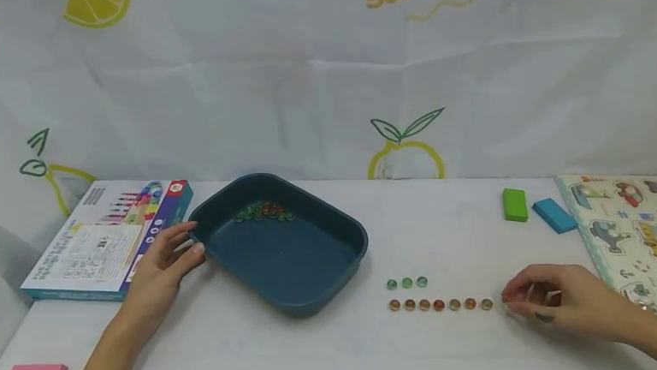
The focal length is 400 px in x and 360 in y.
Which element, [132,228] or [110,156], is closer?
[132,228]

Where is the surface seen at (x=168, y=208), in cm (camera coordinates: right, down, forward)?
(-25.2, 4.0, 62.6)

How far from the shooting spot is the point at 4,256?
53.8 cm

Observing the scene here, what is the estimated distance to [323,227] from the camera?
0.615 m

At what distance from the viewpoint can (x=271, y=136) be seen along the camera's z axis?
0.646 m

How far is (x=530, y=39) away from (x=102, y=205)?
0.681 meters

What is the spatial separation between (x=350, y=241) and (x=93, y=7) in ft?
1.551

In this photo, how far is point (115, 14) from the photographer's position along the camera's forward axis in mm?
481

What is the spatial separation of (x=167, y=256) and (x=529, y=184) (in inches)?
22.66

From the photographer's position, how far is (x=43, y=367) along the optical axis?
1.564 ft

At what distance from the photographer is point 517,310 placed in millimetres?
490

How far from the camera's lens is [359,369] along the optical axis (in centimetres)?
45.9

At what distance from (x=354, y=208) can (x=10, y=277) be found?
491mm

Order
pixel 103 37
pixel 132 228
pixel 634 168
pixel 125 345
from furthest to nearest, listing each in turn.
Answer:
pixel 634 168 → pixel 132 228 → pixel 103 37 → pixel 125 345

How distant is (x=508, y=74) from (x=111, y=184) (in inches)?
25.70

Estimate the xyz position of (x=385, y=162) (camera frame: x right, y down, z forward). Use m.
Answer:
(0.093, -0.041, 0.660)

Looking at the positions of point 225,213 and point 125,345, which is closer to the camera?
point 125,345

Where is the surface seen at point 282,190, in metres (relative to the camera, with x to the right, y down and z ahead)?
(-0.074, 0.010, 0.645)

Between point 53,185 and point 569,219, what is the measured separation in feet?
2.561

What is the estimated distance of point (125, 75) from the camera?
22.15 inches

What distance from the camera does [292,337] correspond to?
19.58 inches

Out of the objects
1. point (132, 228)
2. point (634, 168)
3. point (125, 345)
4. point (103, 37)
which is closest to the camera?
point (125, 345)
